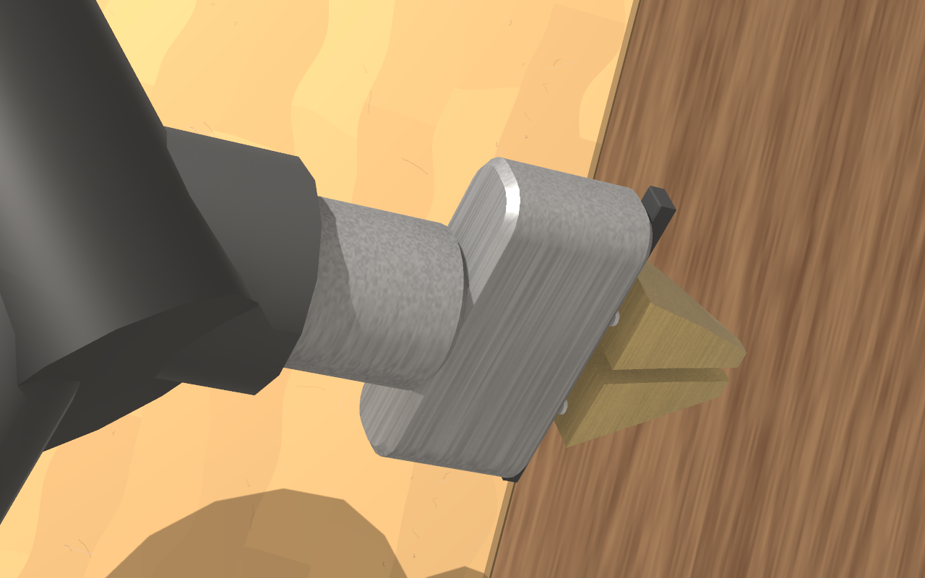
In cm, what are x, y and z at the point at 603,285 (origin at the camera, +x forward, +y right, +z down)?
(72.6, 4.0, -0.1)

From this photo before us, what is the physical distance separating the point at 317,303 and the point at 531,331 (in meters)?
0.070

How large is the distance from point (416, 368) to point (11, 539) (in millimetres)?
209

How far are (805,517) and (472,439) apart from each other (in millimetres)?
1028

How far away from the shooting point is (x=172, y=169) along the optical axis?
26.11 inches

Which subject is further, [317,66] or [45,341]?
[317,66]

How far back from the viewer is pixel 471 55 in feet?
2.945

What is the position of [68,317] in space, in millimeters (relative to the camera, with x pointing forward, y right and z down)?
(627, -96, 7)

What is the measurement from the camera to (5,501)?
2.065ft

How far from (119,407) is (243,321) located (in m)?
0.049

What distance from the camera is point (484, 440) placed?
751 mm

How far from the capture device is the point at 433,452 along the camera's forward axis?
0.748m

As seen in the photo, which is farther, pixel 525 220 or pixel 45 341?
pixel 525 220

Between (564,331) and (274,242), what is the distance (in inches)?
3.94

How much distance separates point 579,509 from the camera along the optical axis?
1747 millimetres

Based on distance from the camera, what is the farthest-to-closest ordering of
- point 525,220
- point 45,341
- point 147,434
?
point 147,434
point 525,220
point 45,341

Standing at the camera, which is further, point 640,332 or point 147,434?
point 147,434

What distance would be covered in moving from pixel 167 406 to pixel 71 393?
0.220 meters

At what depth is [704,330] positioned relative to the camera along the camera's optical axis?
75.7 cm

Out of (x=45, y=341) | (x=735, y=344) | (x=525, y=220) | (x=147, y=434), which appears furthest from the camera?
(x=147, y=434)

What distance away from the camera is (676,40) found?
1826 millimetres

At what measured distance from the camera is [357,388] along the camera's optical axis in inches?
34.25

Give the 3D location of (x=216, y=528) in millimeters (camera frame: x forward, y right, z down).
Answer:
(859, -82, 80)
